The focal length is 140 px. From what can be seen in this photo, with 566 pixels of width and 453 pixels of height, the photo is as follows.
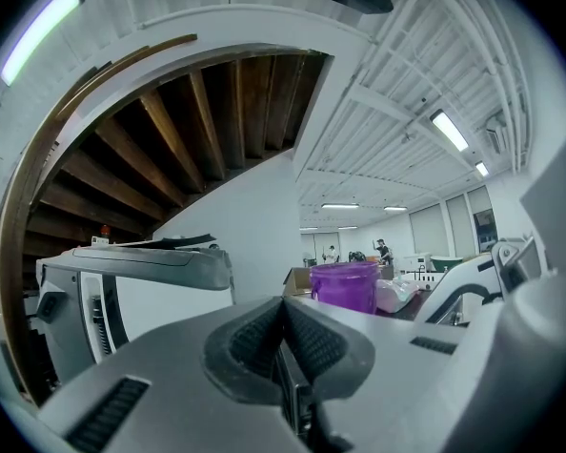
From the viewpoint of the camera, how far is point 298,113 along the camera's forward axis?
138.6cm

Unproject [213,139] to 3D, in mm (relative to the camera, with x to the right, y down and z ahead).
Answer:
(-565, -717, 1016)

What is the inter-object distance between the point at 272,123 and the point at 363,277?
163.7 centimetres

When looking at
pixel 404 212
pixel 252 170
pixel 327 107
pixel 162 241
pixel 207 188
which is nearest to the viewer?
pixel 162 241

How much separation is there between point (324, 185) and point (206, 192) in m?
2.598

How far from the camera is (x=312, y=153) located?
1.823 meters

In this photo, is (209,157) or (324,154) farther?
(324,154)

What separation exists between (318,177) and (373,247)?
385.9 centimetres

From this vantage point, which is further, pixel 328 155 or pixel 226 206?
pixel 328 155

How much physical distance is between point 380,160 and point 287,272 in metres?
2.623

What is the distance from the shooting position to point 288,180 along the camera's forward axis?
6.033ft

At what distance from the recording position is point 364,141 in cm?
188.9

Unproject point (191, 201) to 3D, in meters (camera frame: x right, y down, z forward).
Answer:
(-1.016, -0.277, 1.424)

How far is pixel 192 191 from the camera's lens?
1400 mm

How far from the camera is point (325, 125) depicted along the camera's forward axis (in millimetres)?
1374

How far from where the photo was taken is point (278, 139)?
1.590 metres

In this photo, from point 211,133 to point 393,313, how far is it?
1437 millimetres

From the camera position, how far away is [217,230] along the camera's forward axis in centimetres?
150.4

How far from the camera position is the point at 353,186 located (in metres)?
3.268

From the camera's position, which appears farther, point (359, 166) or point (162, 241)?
point (359, 166)

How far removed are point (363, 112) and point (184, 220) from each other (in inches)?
97.84

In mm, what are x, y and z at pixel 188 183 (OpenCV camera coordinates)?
(-935, -427, 1243)

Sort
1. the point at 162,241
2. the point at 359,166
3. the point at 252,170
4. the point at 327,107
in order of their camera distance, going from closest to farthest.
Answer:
the point at 162,241, the point at 327,107, the point at 252,170, the point at 359,166
